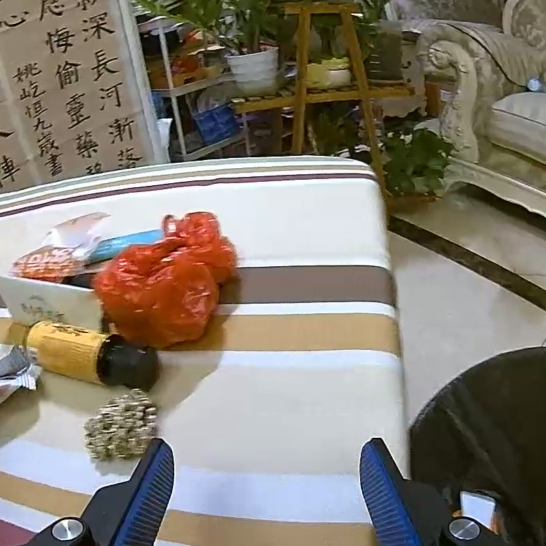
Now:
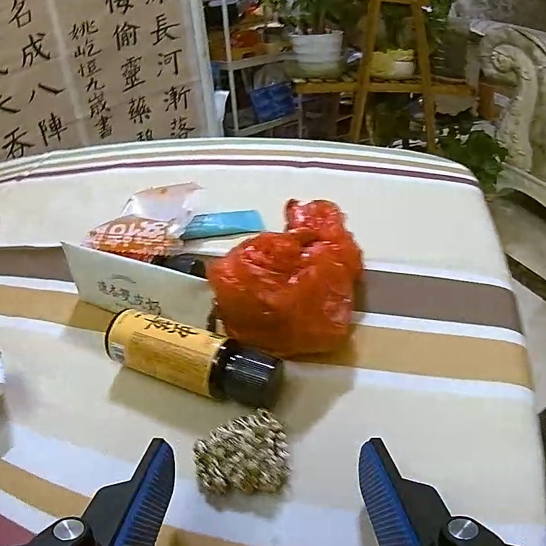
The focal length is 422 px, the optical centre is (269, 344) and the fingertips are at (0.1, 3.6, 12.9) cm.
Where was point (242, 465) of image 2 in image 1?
[116, 435]
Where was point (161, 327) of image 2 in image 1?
[62, 331]
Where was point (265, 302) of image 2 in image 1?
[132, 302]
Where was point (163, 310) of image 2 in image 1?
[66, 319]
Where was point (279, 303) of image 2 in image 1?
[141, 301]
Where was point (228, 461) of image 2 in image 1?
[106, 432]
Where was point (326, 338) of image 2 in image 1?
[189, 327]
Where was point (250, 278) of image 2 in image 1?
[121, 283]
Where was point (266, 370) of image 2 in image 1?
[137, 356]
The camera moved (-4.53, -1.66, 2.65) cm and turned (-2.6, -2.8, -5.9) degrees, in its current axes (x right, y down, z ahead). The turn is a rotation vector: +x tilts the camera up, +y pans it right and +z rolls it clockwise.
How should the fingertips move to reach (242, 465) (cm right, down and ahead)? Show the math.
In image 1: (116, 435)
Lens distortion: too large to triangulate
Depth by eye ≈ 13.0 cm
Right of the camera = (x − centre x) × depth ÷ focal length = (242 − 269) × 13.0 ÷ 422 = -0.8 cm
Down from the camera = (y − centre y) × depth ÷ focal length = (465 − 344) × 13.0 ÷ 422 = 3.7 cm
From the fingertips = (right, down, depth) − fingertips = (-0.8, 3.7, 13.0) − (0.1, 3.6, 12.9) = (-0.9, 0.1, 0.1) cm
Between the fingers? yes
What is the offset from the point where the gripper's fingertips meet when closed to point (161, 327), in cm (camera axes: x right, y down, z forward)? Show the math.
In image 1: (62, 331)
Lens distortion: too large to triangulate
Depth by eye ≈ 15.5 cm
Right of the camera = (x − centre x) × depth ÷ focal length = (161 − 269) × 15.5 ÷ 422 = -4.0 cm
Down from the camera = (y − centre y) × depth ÷ focal length = (327 − 344) × 15.5 ÷ 422 = -0.6 cm
From the fingertips = (right, down, depth) − fingertips = (-4.0, -0.6, 15.5) − (0.1, 3.6, 12.9) = (-4.1, -4.2, 2.6) cm
Between the fingers? no
